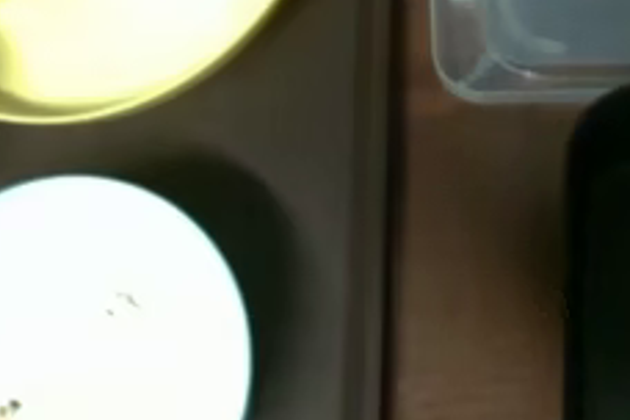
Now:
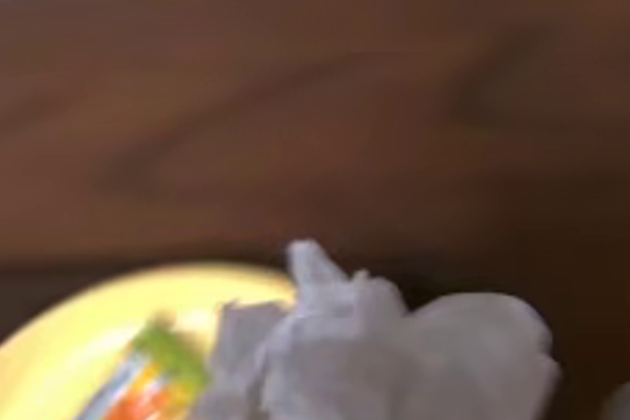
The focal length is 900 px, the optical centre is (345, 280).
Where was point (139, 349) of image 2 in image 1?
out of view
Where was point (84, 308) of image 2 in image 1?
out of view
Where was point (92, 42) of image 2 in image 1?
out of view
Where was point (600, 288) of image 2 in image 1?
out of view
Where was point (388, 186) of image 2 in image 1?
out of view
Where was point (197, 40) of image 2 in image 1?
out of view
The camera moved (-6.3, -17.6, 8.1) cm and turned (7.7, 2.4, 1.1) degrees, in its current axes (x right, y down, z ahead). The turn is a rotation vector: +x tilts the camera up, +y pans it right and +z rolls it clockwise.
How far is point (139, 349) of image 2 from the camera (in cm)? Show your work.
In image 1: out of view, so can't triangulate
Depth ≈ 29.6 cm
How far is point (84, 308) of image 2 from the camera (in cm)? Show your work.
In image 1: out of view, so can't triangulate
Depth ≈ 30.1 cm
